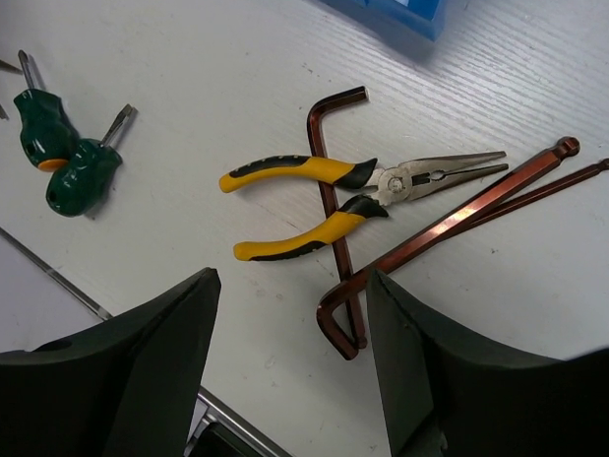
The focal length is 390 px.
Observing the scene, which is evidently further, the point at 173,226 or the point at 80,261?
the point at 80,261

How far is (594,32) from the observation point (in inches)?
7.37

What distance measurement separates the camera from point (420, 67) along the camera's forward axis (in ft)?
0.71

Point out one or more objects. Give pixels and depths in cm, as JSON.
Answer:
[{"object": "screwdrivers", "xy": [43, 132], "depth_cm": 28.1}]

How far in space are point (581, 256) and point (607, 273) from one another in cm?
1.5

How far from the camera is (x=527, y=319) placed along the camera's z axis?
0.22 metres

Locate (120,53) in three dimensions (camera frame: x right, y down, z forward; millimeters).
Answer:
(-133, -126, 279)

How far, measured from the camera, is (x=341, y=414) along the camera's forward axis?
0.878 feet

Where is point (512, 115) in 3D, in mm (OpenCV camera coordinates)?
(111, -60, 204)

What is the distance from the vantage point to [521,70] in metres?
0.20

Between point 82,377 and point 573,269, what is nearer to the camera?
point 82,377

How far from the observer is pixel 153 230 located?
29.6 centimetres

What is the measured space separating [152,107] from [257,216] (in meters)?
0.11

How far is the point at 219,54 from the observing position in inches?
10.00

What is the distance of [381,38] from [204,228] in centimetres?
17.0

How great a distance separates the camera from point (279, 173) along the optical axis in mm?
230

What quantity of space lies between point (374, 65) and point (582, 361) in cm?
21.4

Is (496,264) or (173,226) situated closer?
(496,264)
